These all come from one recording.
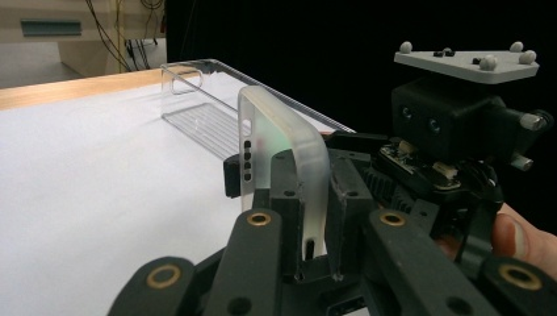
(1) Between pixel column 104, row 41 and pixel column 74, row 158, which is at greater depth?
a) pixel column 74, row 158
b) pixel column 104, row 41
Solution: b
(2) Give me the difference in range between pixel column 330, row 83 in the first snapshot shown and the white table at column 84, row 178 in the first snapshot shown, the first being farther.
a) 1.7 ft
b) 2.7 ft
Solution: b
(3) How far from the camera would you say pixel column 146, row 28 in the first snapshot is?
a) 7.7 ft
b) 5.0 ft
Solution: b
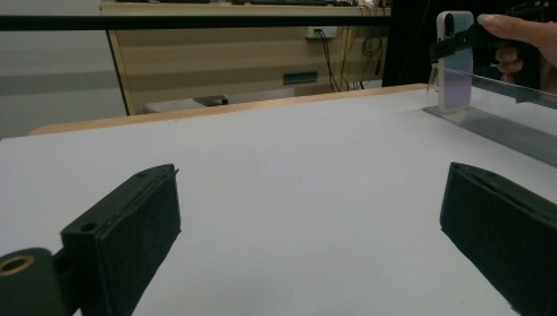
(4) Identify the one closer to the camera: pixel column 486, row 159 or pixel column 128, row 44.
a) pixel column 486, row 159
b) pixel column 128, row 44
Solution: a
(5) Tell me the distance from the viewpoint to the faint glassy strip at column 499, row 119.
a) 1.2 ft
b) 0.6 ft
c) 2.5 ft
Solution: a
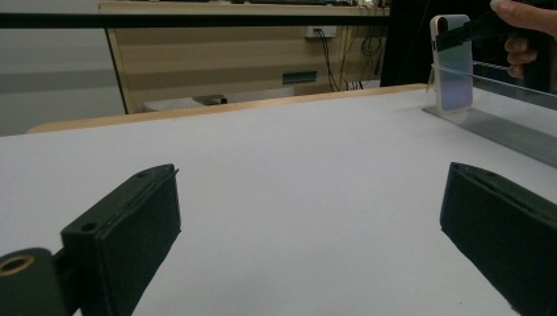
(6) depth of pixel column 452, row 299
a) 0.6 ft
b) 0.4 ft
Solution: a
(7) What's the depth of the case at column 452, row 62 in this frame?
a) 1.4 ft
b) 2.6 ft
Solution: a
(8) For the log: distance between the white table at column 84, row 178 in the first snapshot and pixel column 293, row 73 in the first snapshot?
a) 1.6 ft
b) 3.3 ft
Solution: b
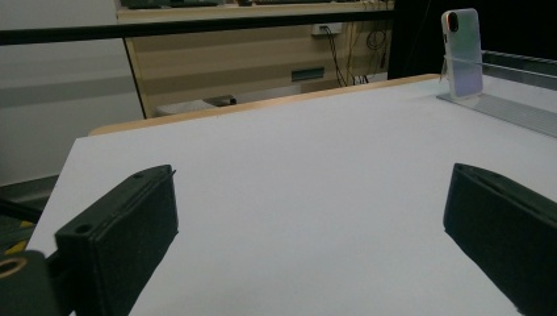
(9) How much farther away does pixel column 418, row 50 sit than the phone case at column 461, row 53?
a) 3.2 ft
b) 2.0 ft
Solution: a
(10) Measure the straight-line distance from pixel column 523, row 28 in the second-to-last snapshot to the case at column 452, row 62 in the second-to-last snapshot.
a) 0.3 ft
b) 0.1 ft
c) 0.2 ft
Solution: a
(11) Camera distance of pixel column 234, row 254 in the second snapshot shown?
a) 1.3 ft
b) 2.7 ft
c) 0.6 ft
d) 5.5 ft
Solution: c
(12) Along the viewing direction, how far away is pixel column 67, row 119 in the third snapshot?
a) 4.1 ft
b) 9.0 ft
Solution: a
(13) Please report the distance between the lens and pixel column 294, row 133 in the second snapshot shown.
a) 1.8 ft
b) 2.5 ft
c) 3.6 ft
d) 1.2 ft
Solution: d
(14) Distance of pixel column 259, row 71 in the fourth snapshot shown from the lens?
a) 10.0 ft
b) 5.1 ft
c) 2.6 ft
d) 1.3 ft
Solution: b
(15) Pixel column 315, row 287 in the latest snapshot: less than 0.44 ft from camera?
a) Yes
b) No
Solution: b
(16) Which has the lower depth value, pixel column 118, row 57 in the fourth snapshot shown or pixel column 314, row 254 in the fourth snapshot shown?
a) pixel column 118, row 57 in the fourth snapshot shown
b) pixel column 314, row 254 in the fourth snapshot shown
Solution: b
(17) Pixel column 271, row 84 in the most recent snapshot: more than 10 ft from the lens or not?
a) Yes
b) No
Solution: b
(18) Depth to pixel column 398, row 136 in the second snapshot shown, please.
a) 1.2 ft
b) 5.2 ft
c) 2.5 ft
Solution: a
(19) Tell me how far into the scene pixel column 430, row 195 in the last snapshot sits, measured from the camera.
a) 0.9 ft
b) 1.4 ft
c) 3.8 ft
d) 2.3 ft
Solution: a
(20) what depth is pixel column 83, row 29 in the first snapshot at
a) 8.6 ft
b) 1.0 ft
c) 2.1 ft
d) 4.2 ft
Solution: d
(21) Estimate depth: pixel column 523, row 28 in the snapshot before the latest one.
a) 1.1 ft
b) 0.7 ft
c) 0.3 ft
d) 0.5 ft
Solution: a
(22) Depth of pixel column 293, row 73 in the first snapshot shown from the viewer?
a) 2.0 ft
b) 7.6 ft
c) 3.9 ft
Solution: c
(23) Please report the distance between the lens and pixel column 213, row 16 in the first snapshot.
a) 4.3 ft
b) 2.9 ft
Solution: a
